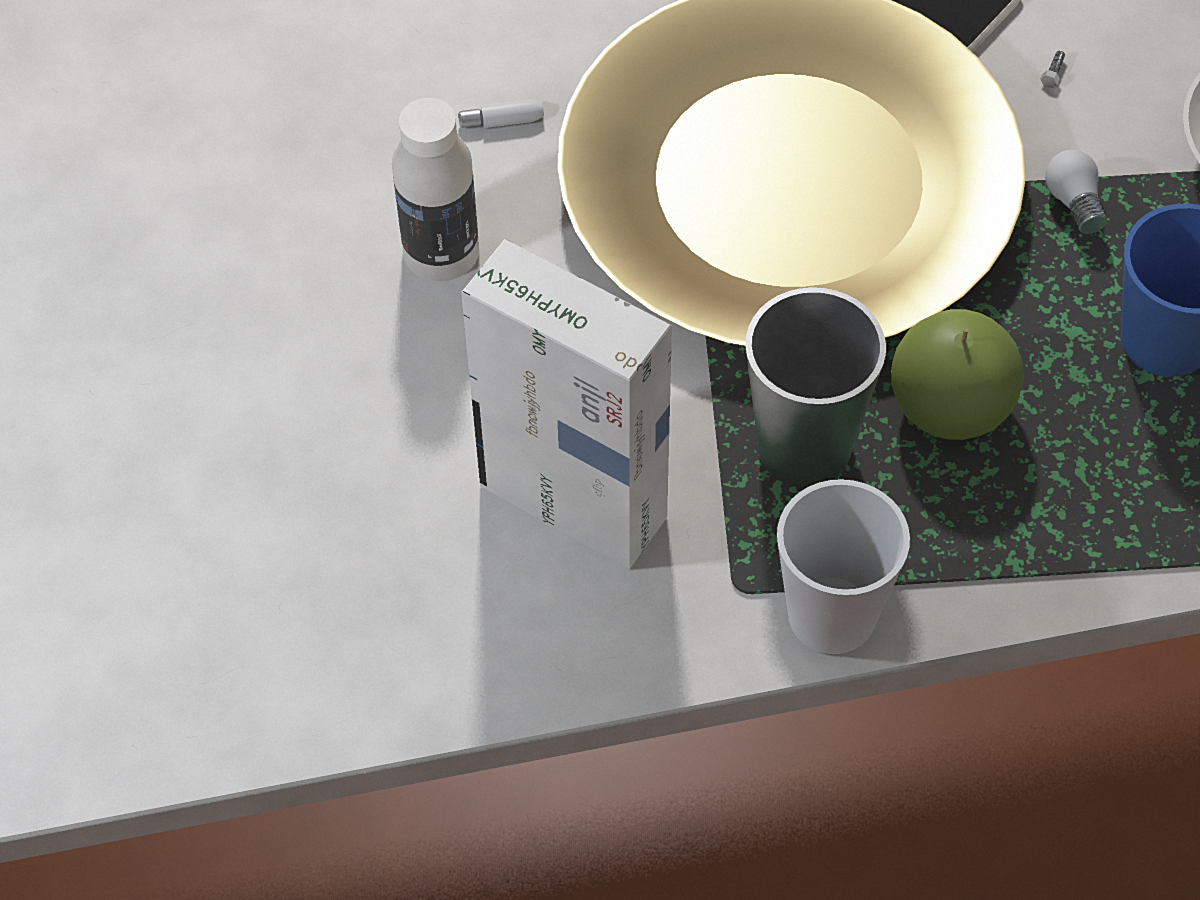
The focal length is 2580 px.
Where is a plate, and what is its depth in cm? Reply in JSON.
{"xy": [790, 160], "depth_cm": 148.4}
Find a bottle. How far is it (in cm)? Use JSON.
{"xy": [435, 192], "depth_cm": 138.1}
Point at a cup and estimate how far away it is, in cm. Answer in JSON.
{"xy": [839, 555], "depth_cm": 132.5}
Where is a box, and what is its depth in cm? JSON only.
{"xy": [569, 401], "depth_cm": 124.7}
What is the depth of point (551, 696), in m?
1.31
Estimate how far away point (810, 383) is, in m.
1.38
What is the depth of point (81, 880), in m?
2.02
